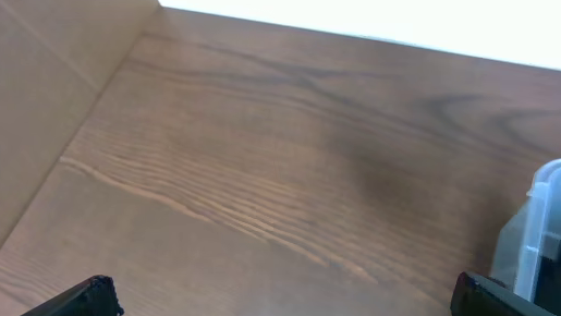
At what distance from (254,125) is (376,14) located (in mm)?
243

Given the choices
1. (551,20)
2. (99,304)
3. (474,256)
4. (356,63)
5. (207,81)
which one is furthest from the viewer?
(207,81)

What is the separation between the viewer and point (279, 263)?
431mm

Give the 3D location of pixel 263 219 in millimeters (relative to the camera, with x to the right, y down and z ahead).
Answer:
(-23, 80, 459)

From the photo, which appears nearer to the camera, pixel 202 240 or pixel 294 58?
pixel 202 240

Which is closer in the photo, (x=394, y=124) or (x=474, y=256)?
(x=474, y=256)

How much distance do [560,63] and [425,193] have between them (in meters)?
0.262

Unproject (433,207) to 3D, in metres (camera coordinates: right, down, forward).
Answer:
(0.185, 0.060, 0.429)

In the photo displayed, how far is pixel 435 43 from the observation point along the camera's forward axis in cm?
53.0

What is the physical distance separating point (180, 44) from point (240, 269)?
413mm

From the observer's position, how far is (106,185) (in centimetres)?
52.5

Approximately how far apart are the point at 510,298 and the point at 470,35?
0.514m

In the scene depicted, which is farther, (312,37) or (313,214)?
(312,37)

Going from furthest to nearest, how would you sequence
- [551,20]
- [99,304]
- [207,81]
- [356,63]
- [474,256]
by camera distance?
1. [207,81]
2. [356,63]
3. [551,20]
4. [474,256]
5. [99,304]

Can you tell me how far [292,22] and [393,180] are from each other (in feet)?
1.062

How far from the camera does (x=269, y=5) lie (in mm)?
589

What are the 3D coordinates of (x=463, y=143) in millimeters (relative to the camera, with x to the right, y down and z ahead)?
(236, -19, 458)

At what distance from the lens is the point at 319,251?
42.9 cm

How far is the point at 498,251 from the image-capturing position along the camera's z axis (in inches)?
15.35

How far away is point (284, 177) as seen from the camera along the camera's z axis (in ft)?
1.578

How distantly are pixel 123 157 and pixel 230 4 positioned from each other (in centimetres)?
31.8

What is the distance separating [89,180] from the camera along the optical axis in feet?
1.751

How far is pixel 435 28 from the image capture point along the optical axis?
50.9cm
